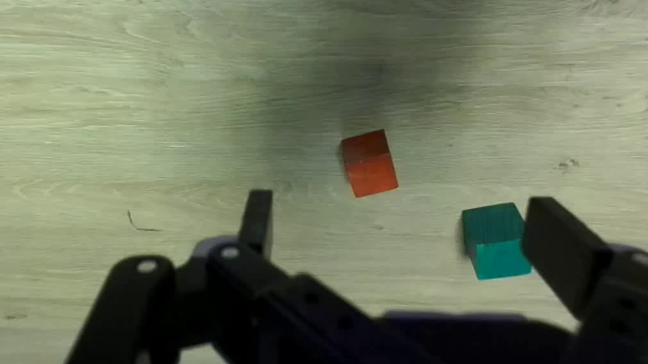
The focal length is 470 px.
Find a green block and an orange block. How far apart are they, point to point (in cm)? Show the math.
Green block: pixel (497, 242), depth ~ 43.3 cm
Orange block: pixel (370, 165), depth ~ 41.4 cm
Gap in the image plane ~ 13.9 cm
Depth gap = 43.3 - 41.4 = 1.9 cm
Total distance = sqrt(gap in the image plane**2 + depth gap**2) = sqrt(13.9**2 + 1.9**2) = 14.0 cm
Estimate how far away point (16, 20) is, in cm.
36.4
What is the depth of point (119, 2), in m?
0.35
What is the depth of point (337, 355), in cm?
7.8
